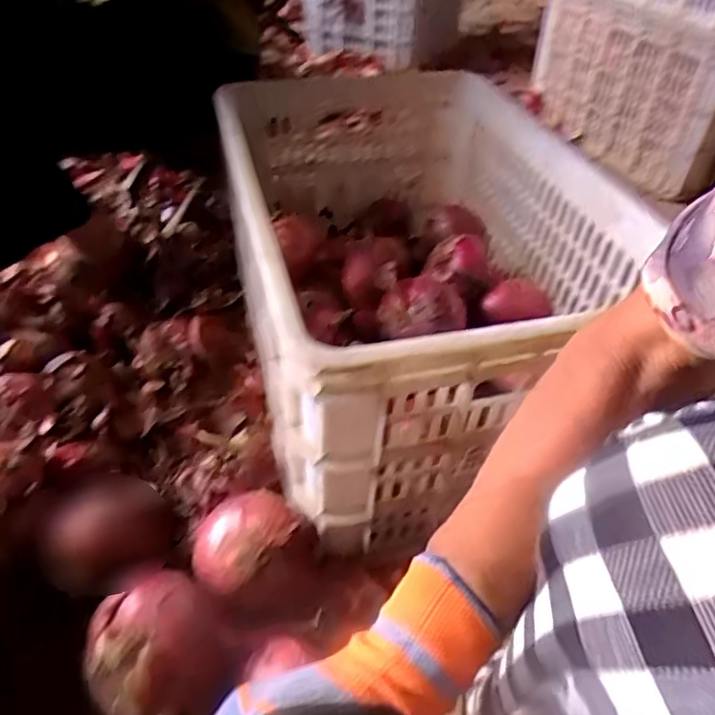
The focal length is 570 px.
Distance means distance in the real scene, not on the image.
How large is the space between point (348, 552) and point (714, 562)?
0.449m

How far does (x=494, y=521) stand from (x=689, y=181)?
3.529ft

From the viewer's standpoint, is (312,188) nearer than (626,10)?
Yes

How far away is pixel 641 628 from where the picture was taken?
14.2cm

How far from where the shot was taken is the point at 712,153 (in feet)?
3.436

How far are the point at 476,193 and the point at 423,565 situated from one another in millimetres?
629

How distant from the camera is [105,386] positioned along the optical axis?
65.0cm

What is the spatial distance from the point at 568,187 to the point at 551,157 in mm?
53

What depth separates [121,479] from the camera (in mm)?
548

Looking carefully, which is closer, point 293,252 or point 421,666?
point 421,666

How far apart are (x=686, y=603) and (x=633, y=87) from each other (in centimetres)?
125.4

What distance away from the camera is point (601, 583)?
15.3 cm

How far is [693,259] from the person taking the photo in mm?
234

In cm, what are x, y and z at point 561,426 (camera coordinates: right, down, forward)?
(10.0, 3.4, 27.9)

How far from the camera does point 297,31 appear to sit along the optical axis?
1.836m

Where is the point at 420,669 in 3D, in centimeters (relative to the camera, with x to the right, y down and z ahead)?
(2.6, 13.0, 23.7)

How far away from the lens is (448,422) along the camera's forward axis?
446 millimetres

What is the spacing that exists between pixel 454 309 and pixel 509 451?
30.7cm

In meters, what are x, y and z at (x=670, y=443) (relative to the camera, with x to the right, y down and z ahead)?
(0.086, 0.023, 0.156)

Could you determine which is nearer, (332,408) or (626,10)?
(332,408)

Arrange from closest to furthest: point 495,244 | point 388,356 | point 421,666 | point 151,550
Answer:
point 421,666 < point 388,356 < point 151,550 < point 495,244

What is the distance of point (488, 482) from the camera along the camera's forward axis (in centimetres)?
28.4

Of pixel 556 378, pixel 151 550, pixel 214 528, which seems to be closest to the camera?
pixel 556 378
